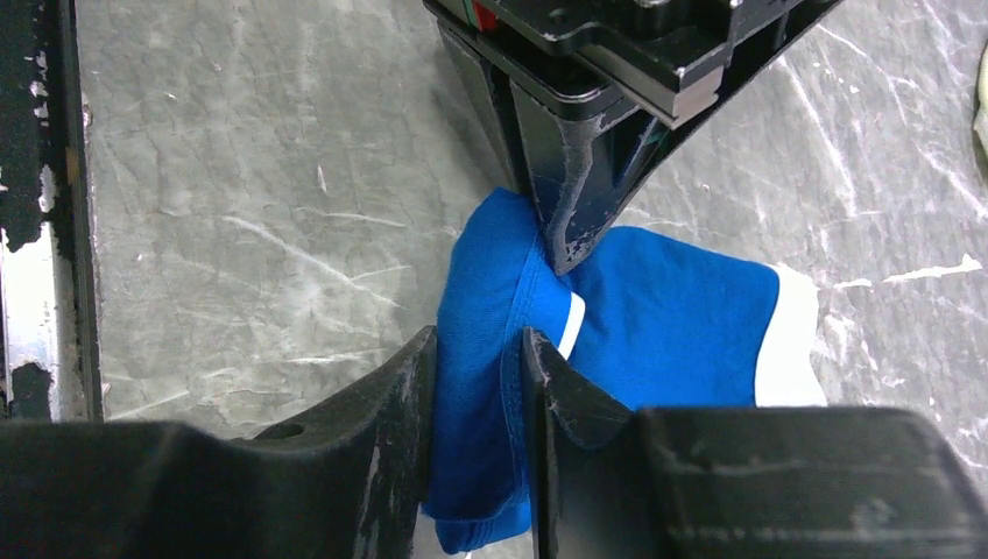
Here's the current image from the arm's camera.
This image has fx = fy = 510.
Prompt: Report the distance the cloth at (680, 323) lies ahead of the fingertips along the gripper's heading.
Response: ~2.1 cm

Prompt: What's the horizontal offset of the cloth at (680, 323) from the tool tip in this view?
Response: Right by 6.8 cm

